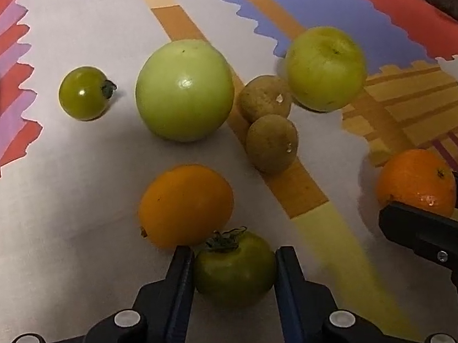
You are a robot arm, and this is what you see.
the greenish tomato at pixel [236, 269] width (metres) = 0.026
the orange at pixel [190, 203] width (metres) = 0.037
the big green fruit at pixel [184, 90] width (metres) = 0.046
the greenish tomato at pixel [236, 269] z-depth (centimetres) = 10.5
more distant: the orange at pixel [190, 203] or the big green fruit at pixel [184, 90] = big green fruit
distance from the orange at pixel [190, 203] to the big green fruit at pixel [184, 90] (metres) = 0.053
